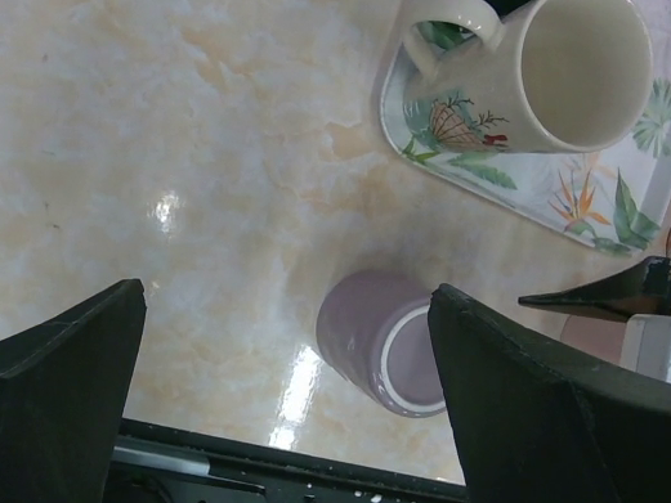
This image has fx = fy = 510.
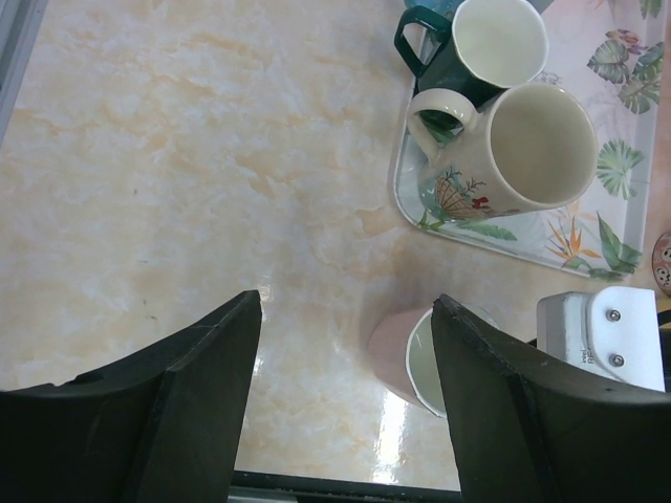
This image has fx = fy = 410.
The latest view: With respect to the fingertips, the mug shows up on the right side of the frame.
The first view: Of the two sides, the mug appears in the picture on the right.
